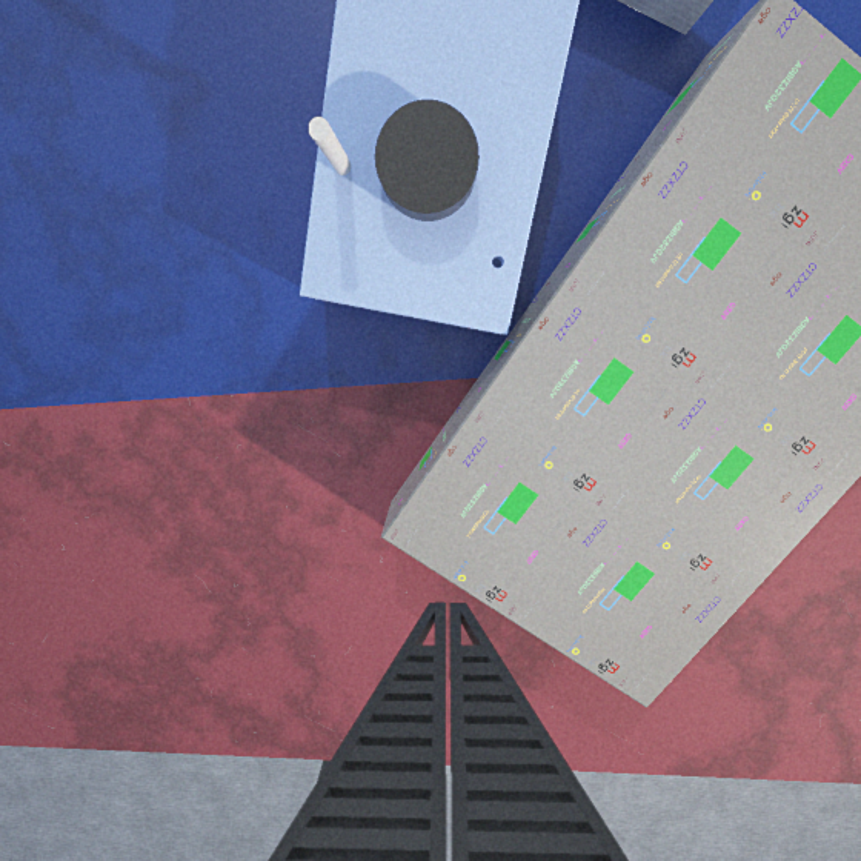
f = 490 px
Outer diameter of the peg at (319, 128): 0.6 centimeters
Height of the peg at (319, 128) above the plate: 3.4 centimeters
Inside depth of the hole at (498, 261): 0.8 centimeters
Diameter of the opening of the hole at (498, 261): 0.4 centimeters
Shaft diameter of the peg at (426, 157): 3.4 centimeters
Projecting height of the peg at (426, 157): 1.3 centimeters
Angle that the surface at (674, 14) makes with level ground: 90 degrees
